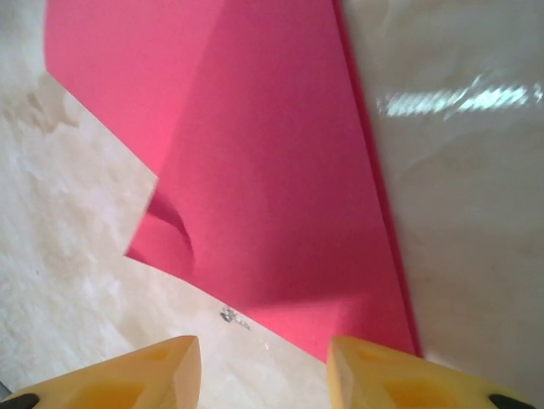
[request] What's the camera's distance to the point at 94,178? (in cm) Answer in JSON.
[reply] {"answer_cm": 16.7}
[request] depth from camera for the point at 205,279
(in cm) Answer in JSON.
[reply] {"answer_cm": 13.7}
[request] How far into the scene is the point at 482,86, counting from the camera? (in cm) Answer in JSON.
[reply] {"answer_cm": 7.3}
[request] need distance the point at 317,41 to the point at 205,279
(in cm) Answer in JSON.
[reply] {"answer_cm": 8.7}
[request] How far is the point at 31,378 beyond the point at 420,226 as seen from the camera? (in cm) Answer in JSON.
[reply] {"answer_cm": 24.2}
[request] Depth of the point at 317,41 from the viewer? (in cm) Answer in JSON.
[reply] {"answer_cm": 8.8}
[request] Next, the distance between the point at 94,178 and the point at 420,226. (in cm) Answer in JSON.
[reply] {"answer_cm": 13.7}
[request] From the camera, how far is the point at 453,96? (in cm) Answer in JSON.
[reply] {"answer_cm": 7.6}
